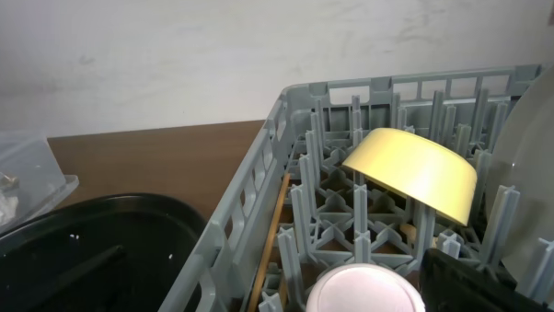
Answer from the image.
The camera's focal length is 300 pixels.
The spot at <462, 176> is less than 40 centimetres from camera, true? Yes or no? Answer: yes
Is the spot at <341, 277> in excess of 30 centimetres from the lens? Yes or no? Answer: no
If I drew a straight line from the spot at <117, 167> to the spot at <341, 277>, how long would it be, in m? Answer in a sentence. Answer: The real-world distance between the spot at <117, 167> and the spot at <341, 277> is approximately 0.522 metres.
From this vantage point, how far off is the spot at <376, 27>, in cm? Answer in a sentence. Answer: Measured from the camera, the spot at <376, 27> is 52.5 centimetres away.
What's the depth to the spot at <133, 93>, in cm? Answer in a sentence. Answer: From the lens, the spot at <133, 93> is about 65.6 centimetres away.
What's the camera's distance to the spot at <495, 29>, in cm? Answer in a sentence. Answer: The depth of the spot at <495, 29> is 50.2 centimetres.
